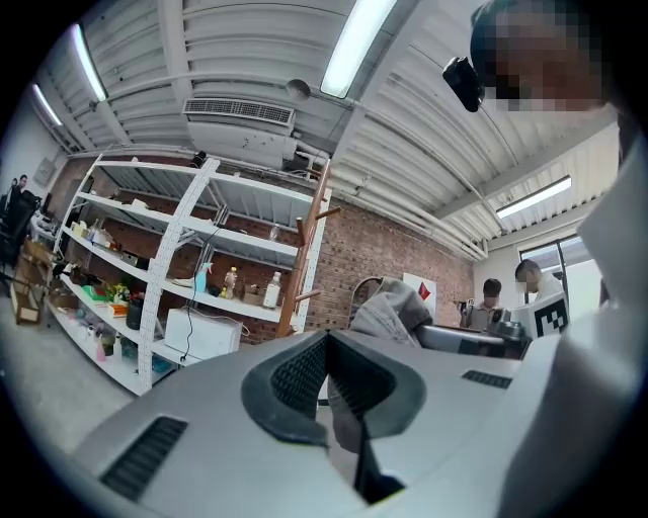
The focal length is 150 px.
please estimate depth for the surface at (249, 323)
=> 1.34 metres.
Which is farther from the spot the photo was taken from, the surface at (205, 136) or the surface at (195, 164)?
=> The surface at (205, 136).
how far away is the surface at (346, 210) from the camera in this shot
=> 1.98 metres.
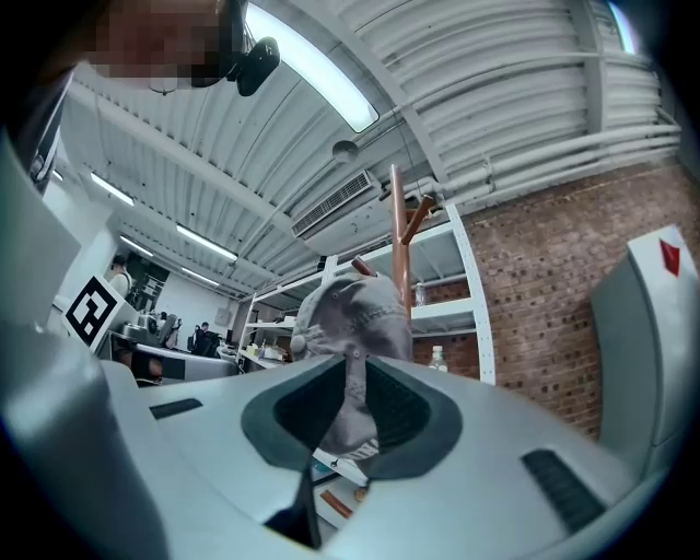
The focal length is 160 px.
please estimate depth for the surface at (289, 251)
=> 2.96 metres.
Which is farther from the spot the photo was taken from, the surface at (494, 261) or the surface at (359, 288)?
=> The surface at (494, 261).
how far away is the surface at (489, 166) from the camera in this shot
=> 0.92 metres.
